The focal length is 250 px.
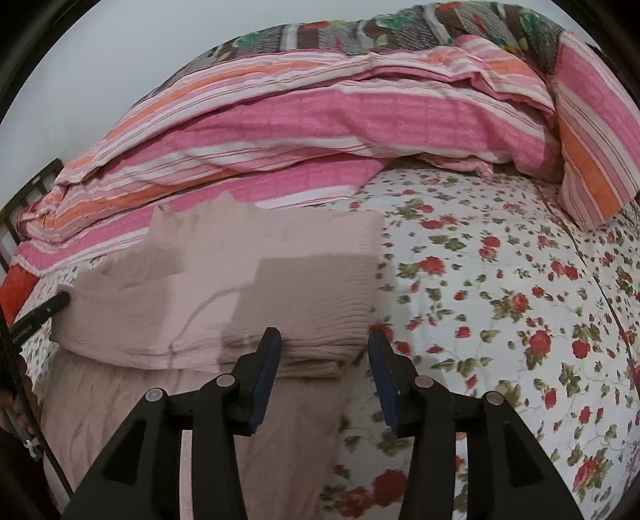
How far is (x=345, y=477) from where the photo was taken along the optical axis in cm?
8.7

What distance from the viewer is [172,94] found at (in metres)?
0.269

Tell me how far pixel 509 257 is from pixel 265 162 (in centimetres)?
31.7

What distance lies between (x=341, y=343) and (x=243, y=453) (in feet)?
0.275

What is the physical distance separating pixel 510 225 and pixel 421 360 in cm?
18.9

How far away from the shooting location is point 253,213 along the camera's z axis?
10.67 inches

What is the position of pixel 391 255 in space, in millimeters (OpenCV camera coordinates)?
(56, -14, 201)

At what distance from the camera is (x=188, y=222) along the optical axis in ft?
0.927

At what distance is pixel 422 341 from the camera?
13.8 cm

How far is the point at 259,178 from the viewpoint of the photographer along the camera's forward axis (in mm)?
325

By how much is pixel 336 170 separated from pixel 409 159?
5.14 inches

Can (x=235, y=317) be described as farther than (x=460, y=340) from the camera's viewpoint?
Yes

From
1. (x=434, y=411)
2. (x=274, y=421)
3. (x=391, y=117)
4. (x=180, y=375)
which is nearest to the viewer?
(x=434, y=411)

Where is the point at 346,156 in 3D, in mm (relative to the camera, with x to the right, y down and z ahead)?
(30, -159, 311)

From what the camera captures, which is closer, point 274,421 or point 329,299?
point 274,421

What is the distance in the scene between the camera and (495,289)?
15.3cm

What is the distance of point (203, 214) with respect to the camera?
282mm

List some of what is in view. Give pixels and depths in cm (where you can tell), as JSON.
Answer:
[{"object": "patterned blanket", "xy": [360, 31]}, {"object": "sheet", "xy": [499, 280], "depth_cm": 15.8}]
